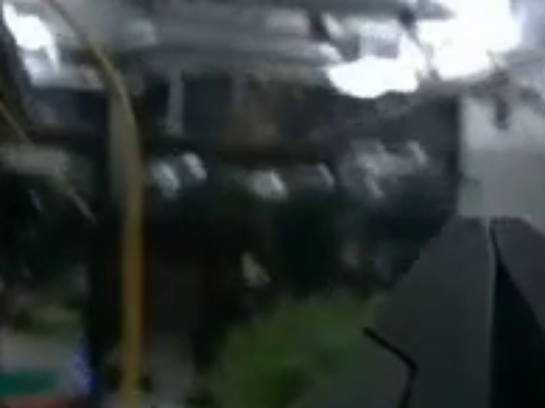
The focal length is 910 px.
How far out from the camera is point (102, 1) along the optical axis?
494.7 centimetres

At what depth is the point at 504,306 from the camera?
85 millimetres

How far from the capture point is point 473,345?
73mm

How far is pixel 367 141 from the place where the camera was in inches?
191.40

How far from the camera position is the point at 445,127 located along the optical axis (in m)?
4.872

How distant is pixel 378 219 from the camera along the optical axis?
4.749m

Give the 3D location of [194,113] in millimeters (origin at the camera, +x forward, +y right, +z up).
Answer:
(4893, -396, 489)

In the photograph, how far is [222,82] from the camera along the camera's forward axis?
4.930 m

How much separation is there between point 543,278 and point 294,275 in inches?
181.20

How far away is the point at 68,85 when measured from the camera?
15.670 feet

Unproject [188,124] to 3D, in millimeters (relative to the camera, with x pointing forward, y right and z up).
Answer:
(4870, -422, 427)

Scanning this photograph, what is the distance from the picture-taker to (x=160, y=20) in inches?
196.36

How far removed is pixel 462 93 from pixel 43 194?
2.237m

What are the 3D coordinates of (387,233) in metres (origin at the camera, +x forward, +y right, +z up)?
(4.732, 0.608, -0.149)

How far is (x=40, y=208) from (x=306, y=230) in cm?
129.5
